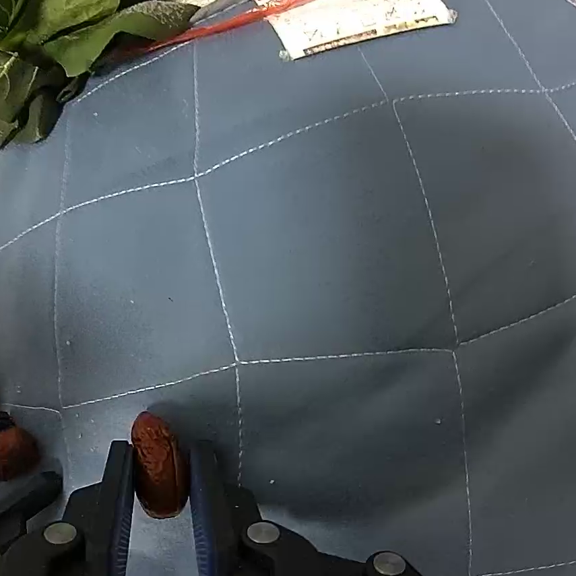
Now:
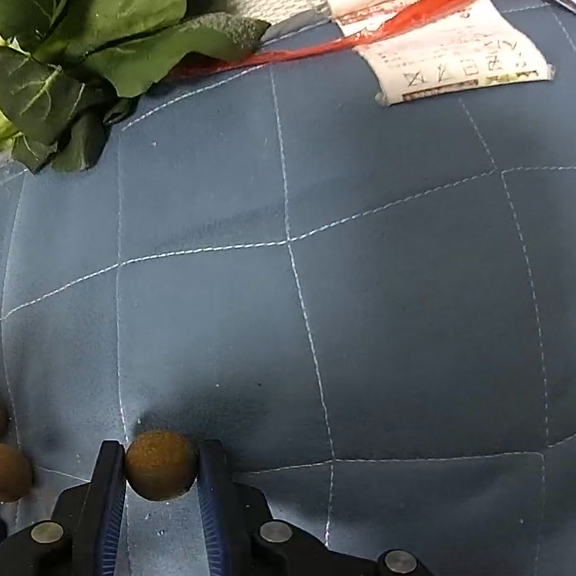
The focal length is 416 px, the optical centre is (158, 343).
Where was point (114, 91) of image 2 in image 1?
[64, 72]
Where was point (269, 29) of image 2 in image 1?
[198, 11]
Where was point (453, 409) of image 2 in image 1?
[349, 307]
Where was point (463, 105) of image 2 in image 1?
[361, 52]
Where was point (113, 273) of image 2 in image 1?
[55, 221]
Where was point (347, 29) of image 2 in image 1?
[261, 3]
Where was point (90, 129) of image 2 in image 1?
[44, 106]
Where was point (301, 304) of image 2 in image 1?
[205, 226]
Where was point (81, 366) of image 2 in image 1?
[28, 303]
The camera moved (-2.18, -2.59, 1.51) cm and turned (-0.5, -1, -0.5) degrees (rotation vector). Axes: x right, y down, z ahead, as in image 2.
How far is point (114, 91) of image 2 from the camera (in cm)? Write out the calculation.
Same point in image 1: (64, 72)
Lens distortion: too large to triangulate
Depth by eye: about 14.4 cm
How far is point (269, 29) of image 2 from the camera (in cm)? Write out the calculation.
Same point in image 1: (198, 11)
Lens distortion: too large to triangulate
Depth by eye: about 12.2 cm
